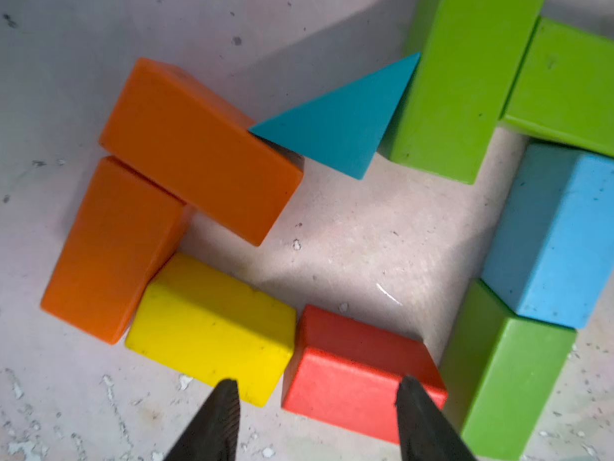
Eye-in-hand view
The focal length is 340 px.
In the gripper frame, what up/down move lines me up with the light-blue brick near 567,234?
Up: 2.2 cm
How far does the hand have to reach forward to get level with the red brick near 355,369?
2.3 cm
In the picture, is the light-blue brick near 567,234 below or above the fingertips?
Above
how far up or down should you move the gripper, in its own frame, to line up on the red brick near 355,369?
Down: 2.9 cm
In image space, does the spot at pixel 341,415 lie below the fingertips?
Yes
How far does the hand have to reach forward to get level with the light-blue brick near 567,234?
3.3 cm
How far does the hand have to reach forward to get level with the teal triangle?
3.8 cm
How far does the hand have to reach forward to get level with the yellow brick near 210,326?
2.5 cm
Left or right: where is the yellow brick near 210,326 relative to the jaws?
Left
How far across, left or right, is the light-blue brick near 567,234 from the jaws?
Right: 8.5 cm
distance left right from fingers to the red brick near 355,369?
Right: 1.4 cm
